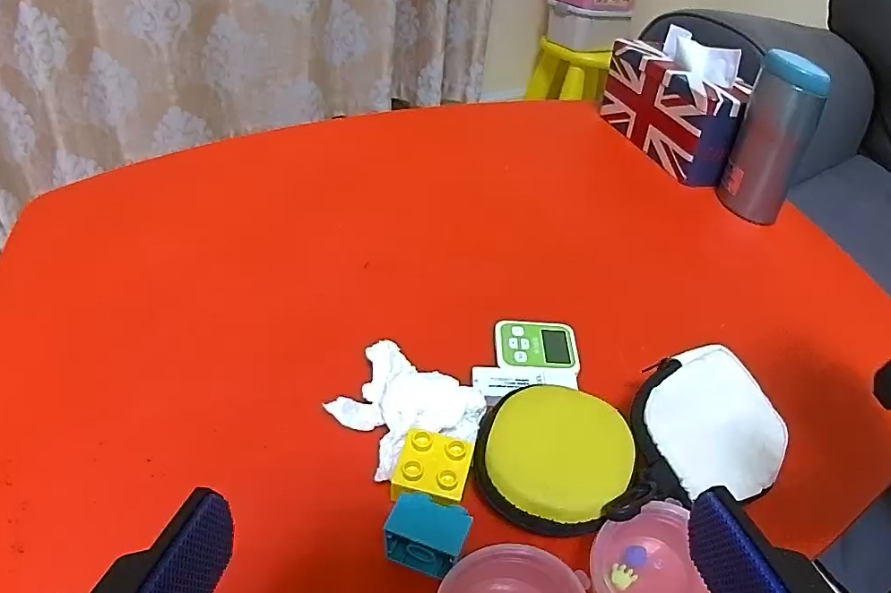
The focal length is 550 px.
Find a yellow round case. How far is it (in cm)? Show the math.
Location: (558, 458)
Edges: (475, 445), (637, 480)
Size in pixels = √((637 − 475)² + (480 − 445)²) = 166 px
Actual size ≈ 7.7 cm
Distance = focal length × actual size ÷ size in pixels = 550 × 7.7 ÷ 166 = 25.5 cm
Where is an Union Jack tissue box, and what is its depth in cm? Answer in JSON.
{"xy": [675, 118], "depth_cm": 46.8}
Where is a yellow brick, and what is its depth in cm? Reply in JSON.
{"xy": [429, 465], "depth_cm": 24.2}
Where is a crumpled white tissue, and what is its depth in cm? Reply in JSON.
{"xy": [405, 402], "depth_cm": 26.8}
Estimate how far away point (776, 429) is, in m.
0.255
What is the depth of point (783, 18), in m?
1.101
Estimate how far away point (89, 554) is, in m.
0.205
